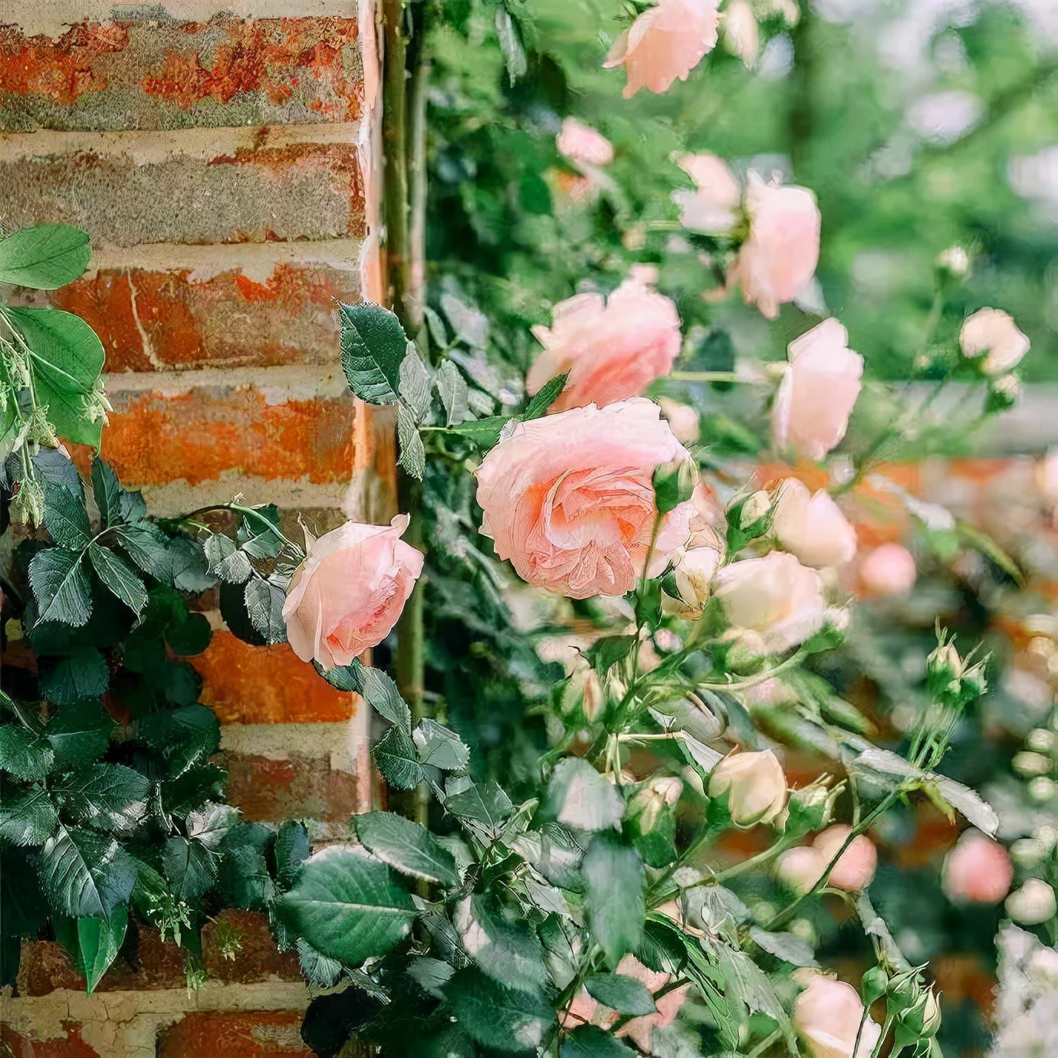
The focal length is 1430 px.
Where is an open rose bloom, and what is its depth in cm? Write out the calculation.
Location: (583, 497)
Endpoints: (492, 537), (687, 453)
Apparent span = sqrt((687 - 492)^2 + (537 - 453)^2) = 212 px
True span: about 10.2 cm
Depth = focal length * true span / apparent span = 1430 * 10.2 / 212 = 68.8 cm
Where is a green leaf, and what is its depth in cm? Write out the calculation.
Location: (64, 369)
Endpoints: (44, 309), (87, 443)
Apparent span = sqrt((87 - 44)^2 + (443 - 309)^2) = 141 px
True span: about 7.0 cm
Depth = focal length * true span / apparent span = 1430 * 7.0 / 141 = 71.0 cm
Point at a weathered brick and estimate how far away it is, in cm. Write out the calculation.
Location: (214, 314)
Endpoints: (53, 303), (358, 297)
Apparent span = sqrt((358 - 53)^2 + (303 - 297)^2) = 305 px
True span: about 18.1 cm
Depth = focal length * true span / apparent span = 1430 * 18.1 / 305 = 84.9 cm
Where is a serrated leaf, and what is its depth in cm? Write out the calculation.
Location: (347, 905)
Endpoints: (294, 887), (411, 928)
Apparent span = sqrt((411 - 294)^2 + (928 - 887)^2) = 124 px
True span: about 5.7 cm
Depth = focal length * true span / apparent span = 1430 * 5.7 / 124 = 65.7 cm
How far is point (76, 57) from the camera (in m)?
0.834
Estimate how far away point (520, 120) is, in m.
1.131
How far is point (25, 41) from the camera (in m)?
0.833
